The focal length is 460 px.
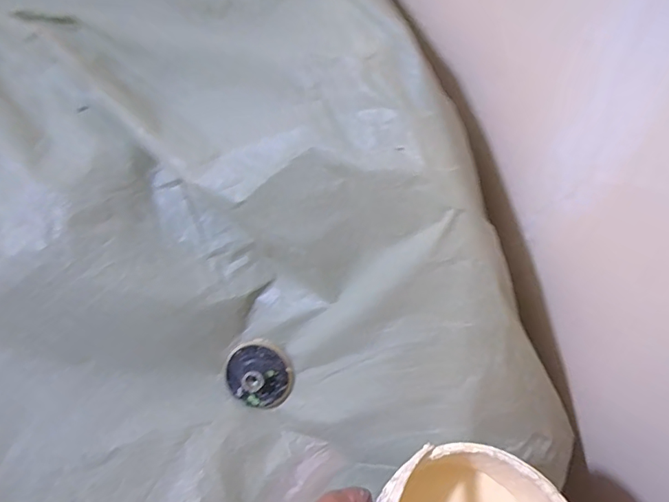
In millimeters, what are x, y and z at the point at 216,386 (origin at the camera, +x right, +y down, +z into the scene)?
(-157, 179, 610)

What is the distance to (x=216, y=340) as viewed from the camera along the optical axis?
23.68 inches

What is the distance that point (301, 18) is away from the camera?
496mm

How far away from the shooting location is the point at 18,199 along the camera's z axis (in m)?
0.512

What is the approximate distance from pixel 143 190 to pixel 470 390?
44.9 centimetres

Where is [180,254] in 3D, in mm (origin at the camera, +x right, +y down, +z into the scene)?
(-191, 5, 570)

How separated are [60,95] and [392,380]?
518mm

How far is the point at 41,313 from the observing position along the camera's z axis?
0.528 metres

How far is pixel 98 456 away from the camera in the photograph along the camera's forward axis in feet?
1.814

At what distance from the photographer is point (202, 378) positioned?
60.6 centimetres

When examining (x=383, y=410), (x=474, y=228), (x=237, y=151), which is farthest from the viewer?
(x=383, y=410)

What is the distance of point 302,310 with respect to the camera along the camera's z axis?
23.53 inches

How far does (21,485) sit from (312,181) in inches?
18.48

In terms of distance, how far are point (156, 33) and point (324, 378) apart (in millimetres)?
491

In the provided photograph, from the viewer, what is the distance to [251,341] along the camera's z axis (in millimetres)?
610

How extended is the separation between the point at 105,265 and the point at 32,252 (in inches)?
2.88

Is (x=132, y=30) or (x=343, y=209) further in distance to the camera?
(x=132, y=30)

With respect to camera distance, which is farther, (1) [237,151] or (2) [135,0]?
(2) [135,0]

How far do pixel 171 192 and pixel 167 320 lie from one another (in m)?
0.159

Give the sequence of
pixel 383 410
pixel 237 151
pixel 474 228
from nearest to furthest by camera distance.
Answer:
pixel 474 228 < pixel 237 151 < pixel 383 410

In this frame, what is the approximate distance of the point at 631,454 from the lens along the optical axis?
59.0cm

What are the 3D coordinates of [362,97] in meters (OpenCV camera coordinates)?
(0.029, -0.157, 0.472)

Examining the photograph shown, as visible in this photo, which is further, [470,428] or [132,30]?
[132,30]
